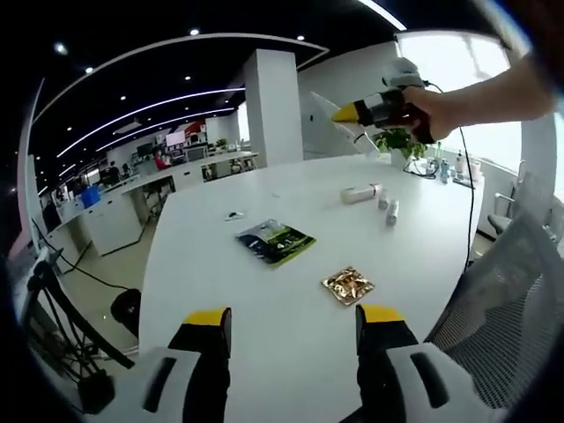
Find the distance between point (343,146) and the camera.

About 3.00 m.

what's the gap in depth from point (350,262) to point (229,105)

About 4.99 m.

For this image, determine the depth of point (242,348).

About 0.19 m.

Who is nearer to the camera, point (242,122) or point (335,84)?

Point (335,84).

